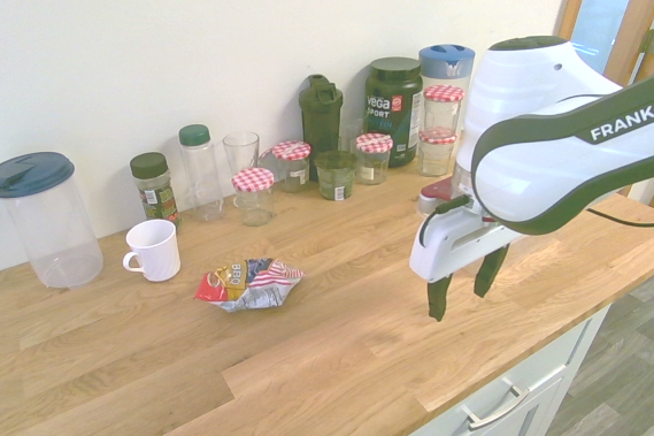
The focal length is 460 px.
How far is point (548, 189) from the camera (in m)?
0.344
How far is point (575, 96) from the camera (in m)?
0.407
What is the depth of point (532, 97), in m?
0.426
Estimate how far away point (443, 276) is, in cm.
55.4
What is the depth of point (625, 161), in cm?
30.7
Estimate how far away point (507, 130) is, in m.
0.364
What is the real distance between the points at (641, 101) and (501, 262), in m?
0.353
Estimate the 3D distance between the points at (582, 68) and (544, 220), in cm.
15.5
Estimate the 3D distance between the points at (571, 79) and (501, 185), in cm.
13.2
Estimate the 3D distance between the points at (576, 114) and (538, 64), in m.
0.116
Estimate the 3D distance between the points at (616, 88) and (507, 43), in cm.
10.2
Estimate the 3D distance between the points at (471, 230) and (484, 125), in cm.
12.5
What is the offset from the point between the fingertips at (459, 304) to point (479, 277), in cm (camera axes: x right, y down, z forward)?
3.1, -3.7, 0.5
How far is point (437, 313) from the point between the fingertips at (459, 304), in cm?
5.1
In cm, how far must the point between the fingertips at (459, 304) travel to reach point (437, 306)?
5.8
